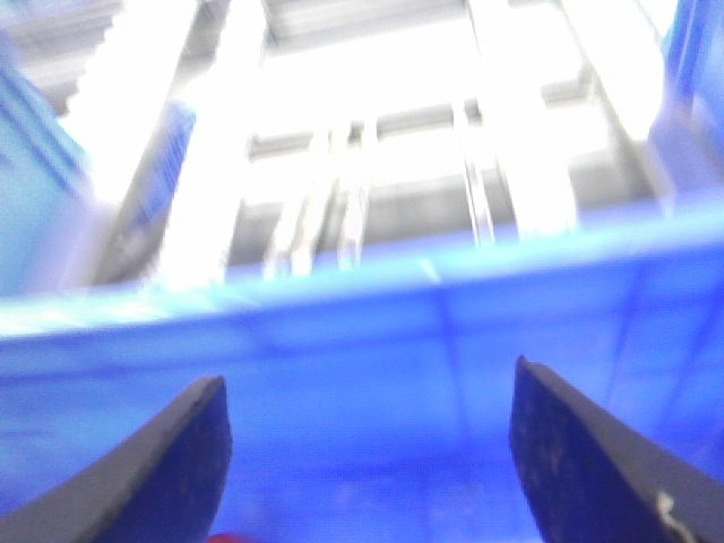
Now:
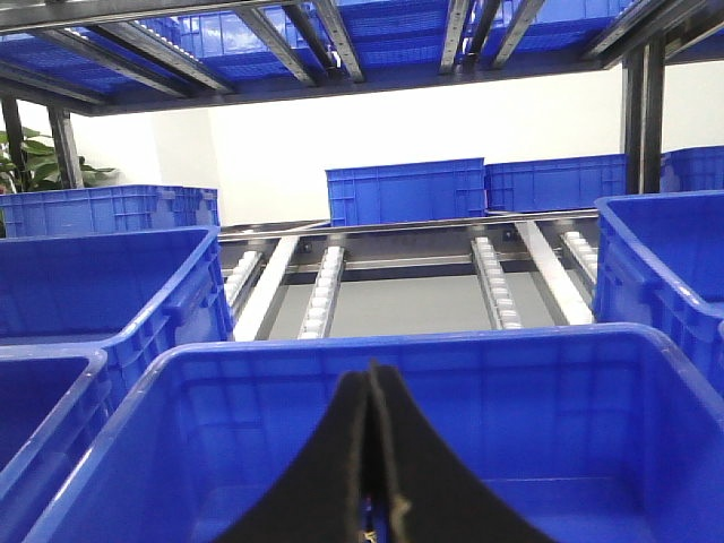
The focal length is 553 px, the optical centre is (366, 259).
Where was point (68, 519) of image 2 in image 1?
out of view
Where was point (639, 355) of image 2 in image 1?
out of view
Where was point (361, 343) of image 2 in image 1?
[173, 315]
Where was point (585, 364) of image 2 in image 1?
[680, 309]
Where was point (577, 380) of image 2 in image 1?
[656, 336]
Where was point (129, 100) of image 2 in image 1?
out of view
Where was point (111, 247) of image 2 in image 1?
out of view
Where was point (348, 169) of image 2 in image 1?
out of view
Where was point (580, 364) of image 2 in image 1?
[669, 310]
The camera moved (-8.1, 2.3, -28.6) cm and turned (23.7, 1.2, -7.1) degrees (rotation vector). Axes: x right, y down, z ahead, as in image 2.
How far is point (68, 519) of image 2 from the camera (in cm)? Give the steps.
Match in image 1: out of view, so can't triangulate
Depth ≈ 33.8 cm
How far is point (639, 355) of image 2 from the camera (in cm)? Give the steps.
Match in image 1: out of view, so can't triangulate
Depth ≈ 44.8 cm
